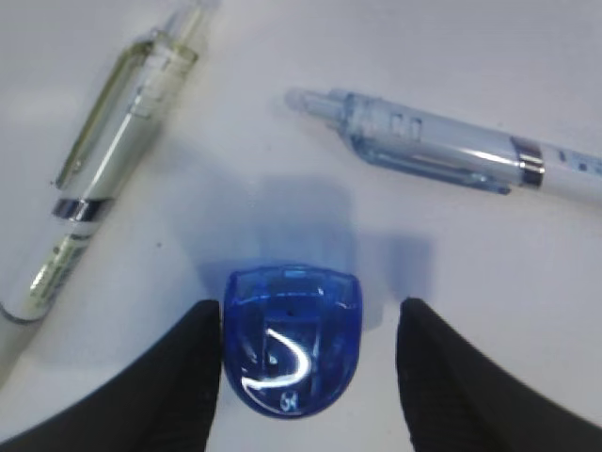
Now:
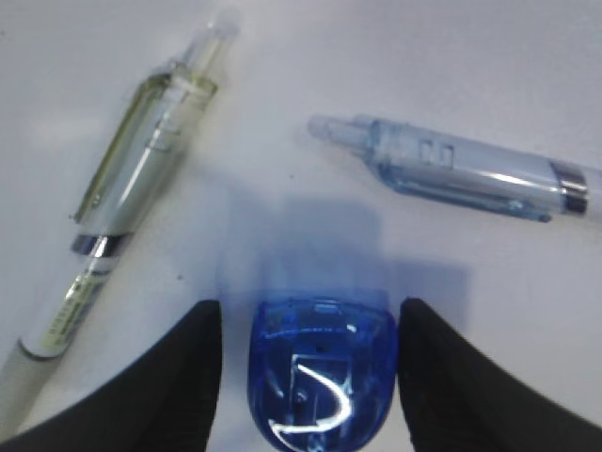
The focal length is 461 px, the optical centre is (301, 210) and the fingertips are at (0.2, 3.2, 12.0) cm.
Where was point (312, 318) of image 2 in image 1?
[281, 284]
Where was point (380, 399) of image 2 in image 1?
[348, 356]
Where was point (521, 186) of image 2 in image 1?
[483, 160]
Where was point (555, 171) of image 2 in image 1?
[515, 146]
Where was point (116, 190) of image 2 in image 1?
[97, 156]
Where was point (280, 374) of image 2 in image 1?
[253, 337]
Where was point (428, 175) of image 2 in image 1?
[398, 147]
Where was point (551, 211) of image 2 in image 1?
[510, 183]
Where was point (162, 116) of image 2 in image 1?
[143, 82]
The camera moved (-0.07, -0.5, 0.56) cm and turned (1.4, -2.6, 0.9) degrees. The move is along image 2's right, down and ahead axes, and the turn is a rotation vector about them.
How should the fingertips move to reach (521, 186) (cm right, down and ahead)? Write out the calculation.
Same point in image 1: (483, 160)
Lens distortion: small
Corrected for the turn = (483, 160) rotated by (-1.4, 2.6, -0.9) degrees = (506, 167)
Parallax in y = 167 - 186 = -19 px
Pixels from centre = 167 - 210 = -43 px
Depth = (focal length · move down - pixels from centre · move ahead) / parallax = (461 · (-0.5) - (-43) · 0.56) / (-19) = (-230.5 - (-24.08)) / (-19) = -206.42 / (-19) = 10.9 cm
Right of the camera = (x - centre x) · depth / focal length = (521 - 301) · 10.9 / 461 = 5.2 cm
Down from the camera = (y - centre y) · depth / focal length = (186 - 210) · 10.9 / 461 = -0.6 cm
Offset = (right, down, depth) - fingertips = (5.2, -0.6, 10.9) - (0.2, 3.2, 12.0) = (5.0, -3.8, -1.1) cm
If I closed now, would that point be between the fingertips? no
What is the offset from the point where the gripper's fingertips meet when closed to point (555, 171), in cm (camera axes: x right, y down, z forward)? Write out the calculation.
Same point in image 1: (515, 146)
Lens distortion: small
Corrected for the turn = (515, 146) rotated by (-1.4, 2.6, -0.9) degrees = (539, 153)
Parallax in y = 153 - 171 = -18 px
Pixels from centre = 153 - 210 = -57 px
Depth = (focal length · move down - pixels from centre · move ahead) / parallax = (461 · (-0.5) - (-57) · 0.56) / (-18) = (-230.5 - (-31.92)) / (-18) = -198.58 / (-18) = 11.0 cm
Right of the camera = (x - centre x) · depth / focal length = (555 - 301) · 11.0 / 461 = 6.1 cm
Down from the camera = (y - centre y) · depth / focal length = (171 - 210) · 11.0 / 461 = -0.9 cm
Offset = (right, down, depth) - fingertips = (6.1, -0.9, 11.0) - (0.2, 3.2, 12.0) = (5.9, -4.1, -1.0) cm
If I closed now, would that point be between the fingertips? no
